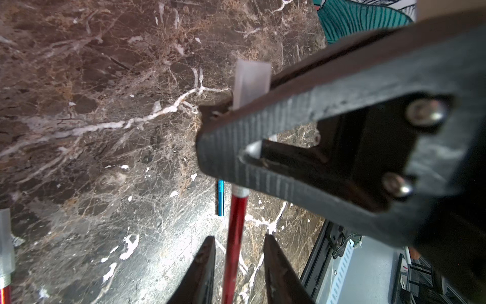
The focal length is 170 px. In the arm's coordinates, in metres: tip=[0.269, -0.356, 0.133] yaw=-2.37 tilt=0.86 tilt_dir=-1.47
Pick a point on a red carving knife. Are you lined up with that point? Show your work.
Red carving knife: pixel (235, 223)
Where the gripper would land, going straight down: (176, 211)
Gap right in the picture ≈ -0.012 m (as if seen from straight overhead; perspective puts the point's pixel right of the landing spot)
Gap up in the picture ≈ 0.015 m (as if seen from straight overhead; perspective puts the point's pixel below the landing spot)
Picture right, in the arm's axes = (cos(yaw), sin(yaw)) = (cos(-2.37), sin(-2.37)) = (-0.717, -0.697)
Picture up, in the arm's axes = (-sin(yaw), cos(yaw)) = (0.697, -0.717)
Move = gap right * picture right + gap up * picture up = -0.012 * (-0.717, -0.697) + 0.015 * (0.697, -0.717) = (0.019, -0.002) m
Target = tip + move = (0.269, -0.356) + (0.019, -0.002) = (0.288, -0.358) m
Distance to move = sqrt(0.019^2 + (-0.002)^2) = 0.019 m
Lined up (within 0.02 m)? 0.019 < 0.02, so yes
